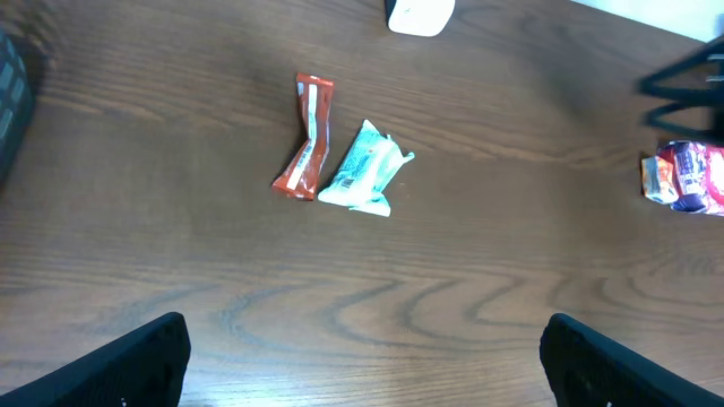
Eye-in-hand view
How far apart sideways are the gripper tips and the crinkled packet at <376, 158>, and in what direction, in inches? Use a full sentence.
In the left-right direction, the crinkled packet at <376, 158> is displaced from the claw by 0.5 inches to the right.
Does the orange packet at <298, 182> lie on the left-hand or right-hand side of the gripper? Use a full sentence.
The orange packet at <298, 182> lies to the gripper's left.
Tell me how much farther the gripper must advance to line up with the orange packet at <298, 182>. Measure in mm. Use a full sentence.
The gripper's remaining advance to be level with the orange packet at <298, 182> is 327 millimeters.
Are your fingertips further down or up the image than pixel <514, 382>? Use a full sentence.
In the image, the fingertips appear further up.
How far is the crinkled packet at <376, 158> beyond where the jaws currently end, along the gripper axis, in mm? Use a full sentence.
The forward distance from the fingertips along the gripper's axis to the crinkled packet at <376, 158> is 357 millimeters.
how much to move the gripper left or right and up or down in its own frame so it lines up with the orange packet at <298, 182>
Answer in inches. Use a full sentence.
To center the orange packet at <298, 182> on the tool axis, the gripper moves 3.1 inches to the left and 3.8 inches down.
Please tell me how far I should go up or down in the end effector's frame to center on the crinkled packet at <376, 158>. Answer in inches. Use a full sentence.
The up/down move of the end effector in its own frame that lines it up with the crinkled packet at <376, 158> is 3.0 inches down.
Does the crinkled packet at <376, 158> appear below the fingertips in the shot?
No.
